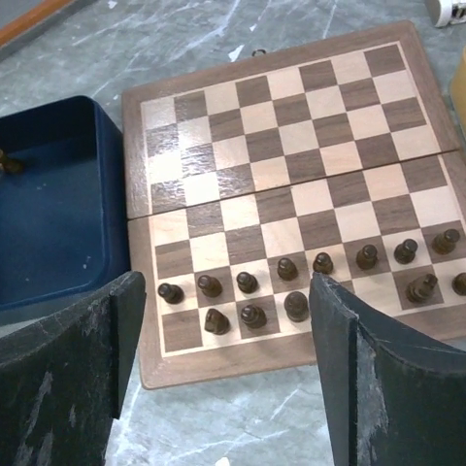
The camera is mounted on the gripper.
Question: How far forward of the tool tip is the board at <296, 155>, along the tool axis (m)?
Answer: 0.204

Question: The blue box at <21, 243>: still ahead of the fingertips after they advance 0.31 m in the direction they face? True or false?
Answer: false

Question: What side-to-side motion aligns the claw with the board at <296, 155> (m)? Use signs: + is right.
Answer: 0.052

